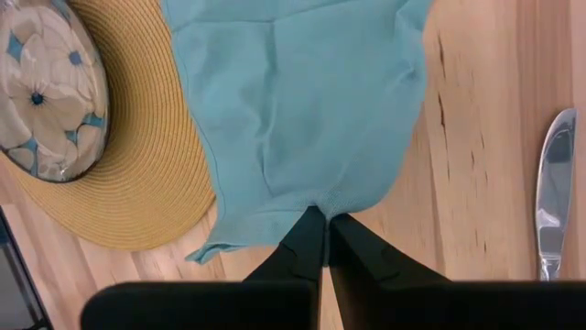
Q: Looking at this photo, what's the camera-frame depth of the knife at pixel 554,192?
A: The depth is 20.4 centimeters.
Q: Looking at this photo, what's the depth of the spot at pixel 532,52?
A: The depth is 19.1 centimeters.
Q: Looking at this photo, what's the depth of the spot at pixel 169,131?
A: The depth is 29.6 centimeters.
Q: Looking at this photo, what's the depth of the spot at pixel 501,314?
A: The depth is 3.5 centimeters.
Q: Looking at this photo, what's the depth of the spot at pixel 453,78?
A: The depth is 20.9 centimeters.
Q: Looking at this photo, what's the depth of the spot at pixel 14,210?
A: The depth is 41.9 centimeters.
